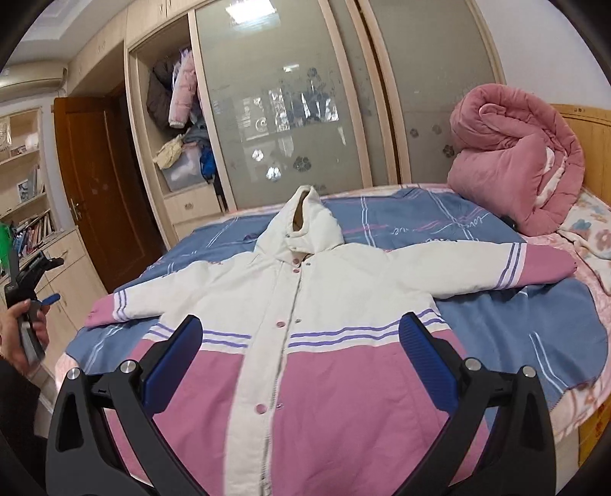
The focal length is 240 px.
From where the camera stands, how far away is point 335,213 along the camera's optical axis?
0.91m

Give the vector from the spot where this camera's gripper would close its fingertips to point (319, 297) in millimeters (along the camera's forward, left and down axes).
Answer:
(310, -31, 55)

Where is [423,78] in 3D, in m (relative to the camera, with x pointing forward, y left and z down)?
(0.889, -0.649, -0.917)

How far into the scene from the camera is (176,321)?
40.7cm

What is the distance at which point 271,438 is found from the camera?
0.715ft

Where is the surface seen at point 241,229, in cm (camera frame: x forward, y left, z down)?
(92.8, 24.4, -7.9)

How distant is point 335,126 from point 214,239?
0.81 metres

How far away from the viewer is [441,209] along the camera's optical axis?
748 mm

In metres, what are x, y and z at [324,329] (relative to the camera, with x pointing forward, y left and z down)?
(0.357, -0.035, 0.126)

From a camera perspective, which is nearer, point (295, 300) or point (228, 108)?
point (295, 300)

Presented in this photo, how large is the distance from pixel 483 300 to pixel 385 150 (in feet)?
3.40

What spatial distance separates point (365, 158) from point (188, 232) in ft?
4.08

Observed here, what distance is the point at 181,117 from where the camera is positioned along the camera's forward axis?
1116mm

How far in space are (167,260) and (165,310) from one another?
46.4 centimetres

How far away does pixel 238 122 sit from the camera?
1.12m

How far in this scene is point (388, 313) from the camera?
350 millimetres

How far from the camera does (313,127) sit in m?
1.10

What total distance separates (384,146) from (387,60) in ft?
1.66

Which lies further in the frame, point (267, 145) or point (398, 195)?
point (267, 145)

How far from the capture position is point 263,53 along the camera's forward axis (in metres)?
0.92

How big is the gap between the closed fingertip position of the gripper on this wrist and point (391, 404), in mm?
194

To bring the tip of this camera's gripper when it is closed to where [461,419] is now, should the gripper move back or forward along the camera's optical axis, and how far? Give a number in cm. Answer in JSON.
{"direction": "back", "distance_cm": 8.9}

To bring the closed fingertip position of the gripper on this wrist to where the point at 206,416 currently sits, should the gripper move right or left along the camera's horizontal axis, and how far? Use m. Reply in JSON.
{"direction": "left", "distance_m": 0.132}

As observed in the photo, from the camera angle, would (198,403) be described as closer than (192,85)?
Yes

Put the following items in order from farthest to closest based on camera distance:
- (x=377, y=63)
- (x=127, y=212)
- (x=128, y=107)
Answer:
1. (x=127, y=212)
2. (x=128, y=107)
3. (x=377, y=63)

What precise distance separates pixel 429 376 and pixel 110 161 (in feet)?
8.66

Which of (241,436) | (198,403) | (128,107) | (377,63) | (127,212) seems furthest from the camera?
(127,212)
